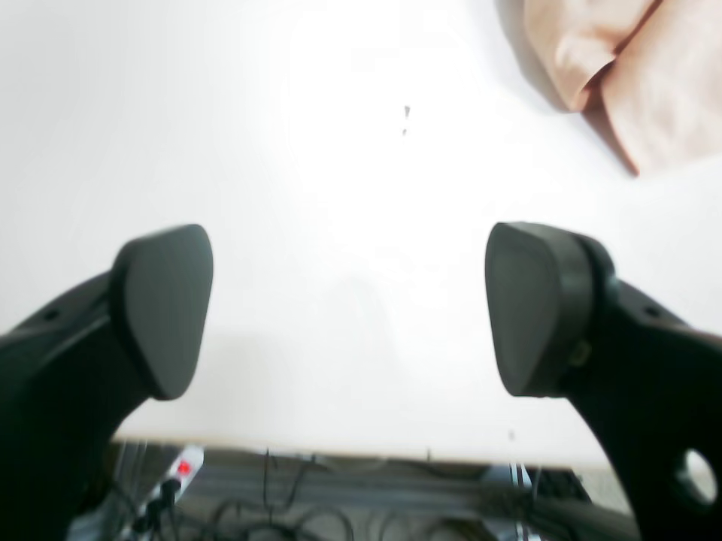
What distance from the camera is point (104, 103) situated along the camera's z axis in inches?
11.26

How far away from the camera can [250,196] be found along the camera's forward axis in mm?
243

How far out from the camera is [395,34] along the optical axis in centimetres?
27.5

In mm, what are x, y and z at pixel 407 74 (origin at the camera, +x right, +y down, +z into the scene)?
(30, -126, 262)

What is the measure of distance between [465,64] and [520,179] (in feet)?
0.296

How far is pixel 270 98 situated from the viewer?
0.887 feet

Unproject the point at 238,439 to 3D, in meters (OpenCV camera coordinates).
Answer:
(-0.057, 0.079, 0.189)

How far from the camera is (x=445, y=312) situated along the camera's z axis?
198mm

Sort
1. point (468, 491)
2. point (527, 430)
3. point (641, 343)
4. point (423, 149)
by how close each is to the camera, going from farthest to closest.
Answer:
point (468, 491), point (423, 149), point (527, 430), point (641, 343)

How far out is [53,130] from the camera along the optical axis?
281 millimetres

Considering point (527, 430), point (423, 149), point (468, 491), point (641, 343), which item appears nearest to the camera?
point (641, 343)

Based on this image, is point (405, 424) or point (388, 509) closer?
point (405, 424)

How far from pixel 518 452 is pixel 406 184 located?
146 mm

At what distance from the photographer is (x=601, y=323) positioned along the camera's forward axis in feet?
0.233

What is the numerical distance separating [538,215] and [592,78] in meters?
0.099

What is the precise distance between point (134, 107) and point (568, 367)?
12.28 inches

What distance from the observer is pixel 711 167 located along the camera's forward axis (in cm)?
21.4

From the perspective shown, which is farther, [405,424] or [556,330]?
[405,424]

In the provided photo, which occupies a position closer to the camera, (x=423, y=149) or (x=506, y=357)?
(x=506, y=357)

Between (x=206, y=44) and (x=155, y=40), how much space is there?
0.043 m

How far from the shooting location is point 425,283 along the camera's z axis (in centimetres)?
20.6

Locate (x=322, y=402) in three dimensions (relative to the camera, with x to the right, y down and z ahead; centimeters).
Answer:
(-1.8, 6.1, 18.8)

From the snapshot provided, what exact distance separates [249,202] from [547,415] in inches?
7.50
